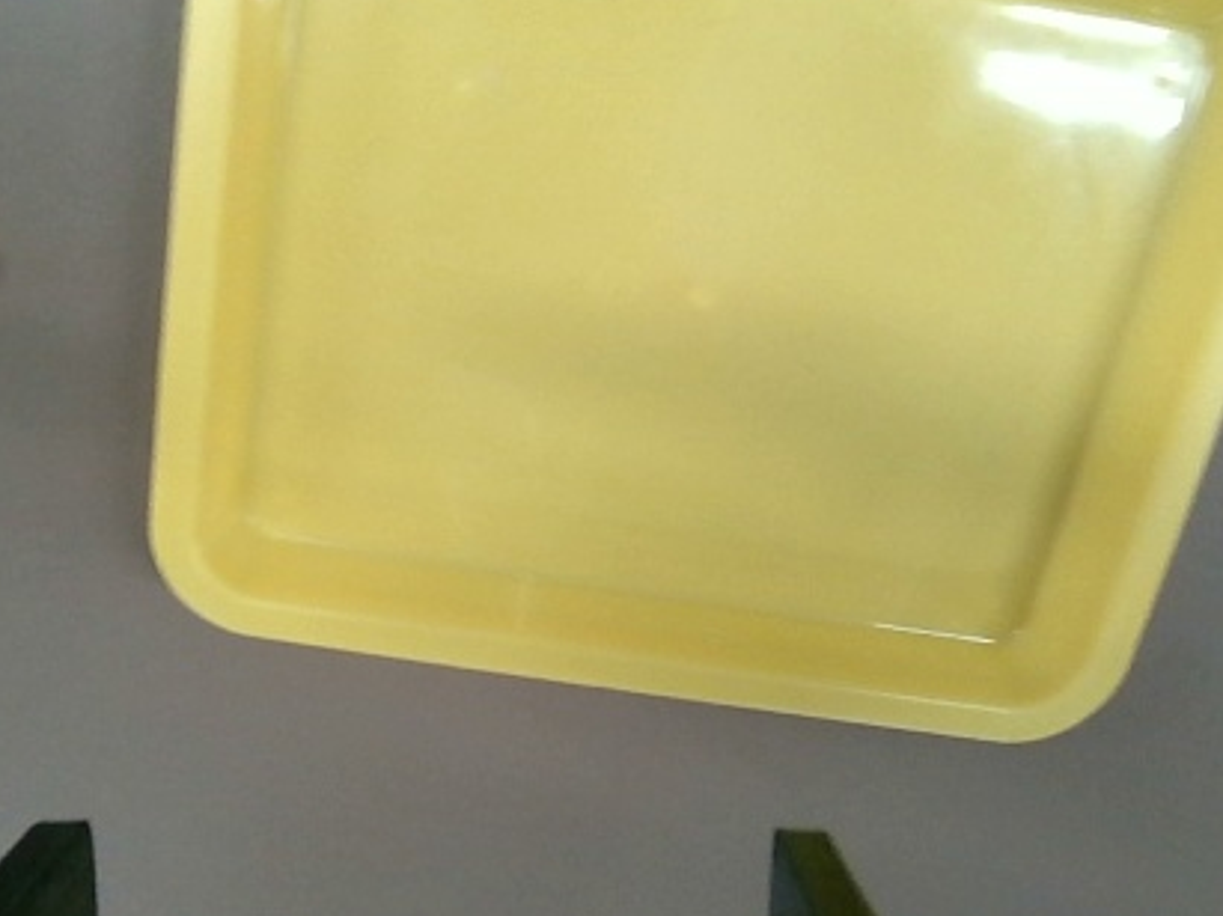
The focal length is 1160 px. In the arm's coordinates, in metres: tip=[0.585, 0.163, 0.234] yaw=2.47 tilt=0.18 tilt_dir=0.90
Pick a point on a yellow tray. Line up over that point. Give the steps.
Yellow tray: pixel (751, 251)
Spot straight below the gripper: (478, 410)
Error right in the image ~ 0.090 m
Error up in the image ~ 0.052 m
Image right, in the arm's axes = (cos(yaw), sin(yaw)) = (cos(2.47), sin(2.47)) = (-0.783, 0.622)
Image up, in the arm's axes = (-sin(yaw), cos(yaw)) = (-0.622, -0.783)
Move = error right * image right + error up * image up = 0.090 * (-0.783, 0.622) + 0.052 * (-0.622, -0.783) = (-0.103, 0.015) m
Target = tip + move = (0.585, 0.163) + (-0.103, 0.015) = (0.482, 0.178) m
Distance to move = sqrt((-0.103)**2 + 0.015**2) = 0.104 m
Lined up before moving (within 0.02 m)? 0.104 >= 0.02, so no
